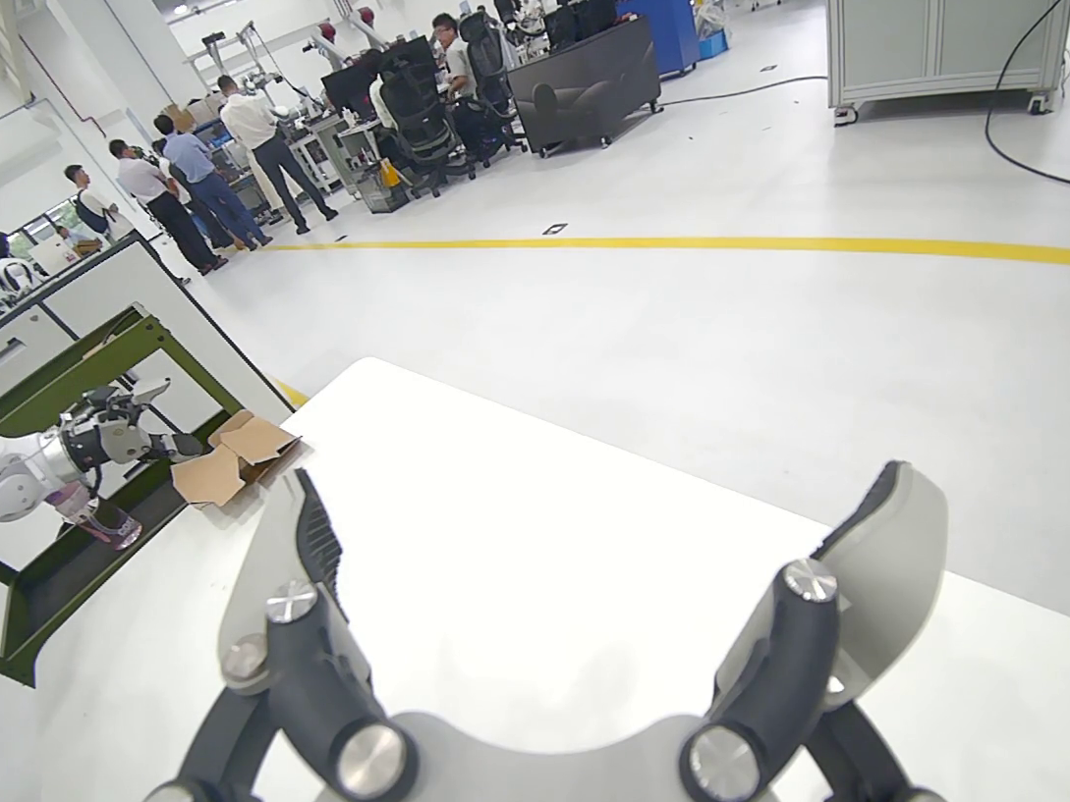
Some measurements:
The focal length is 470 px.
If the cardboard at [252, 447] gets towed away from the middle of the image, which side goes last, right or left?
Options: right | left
right
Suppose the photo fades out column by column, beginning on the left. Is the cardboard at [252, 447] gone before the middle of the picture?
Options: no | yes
yes
